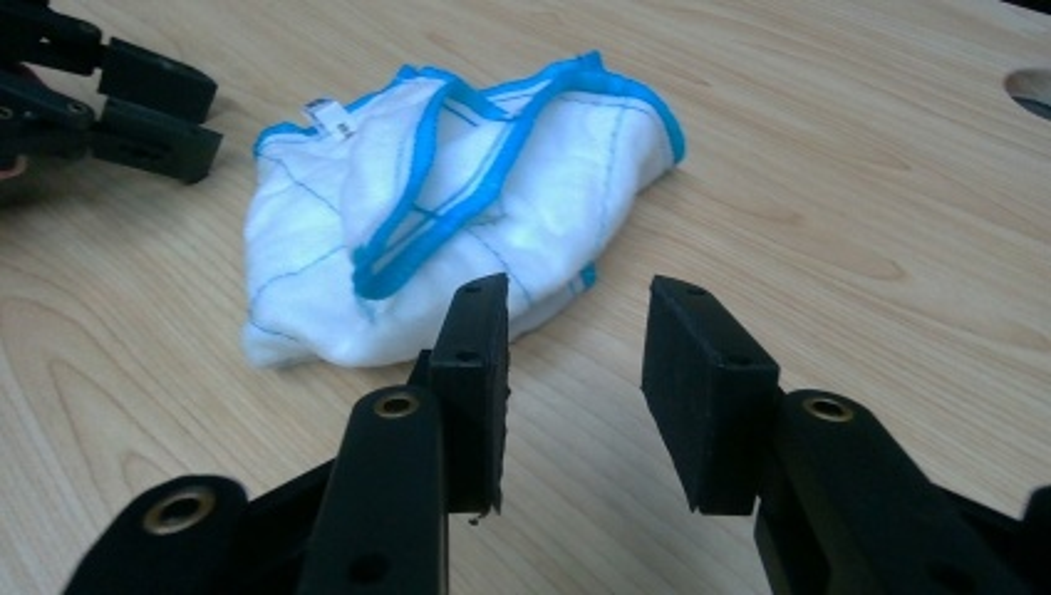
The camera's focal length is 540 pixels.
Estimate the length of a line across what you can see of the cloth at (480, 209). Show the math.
Actual span ~ 13.7 cm
Opposite edges: (245, 226), (633, 199)
Span in the image = sqrt((633 - 245)**2 + (226 - 199)**2) = 389 px
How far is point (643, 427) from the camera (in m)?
0.17
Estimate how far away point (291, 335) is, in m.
0.16
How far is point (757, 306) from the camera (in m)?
0.20
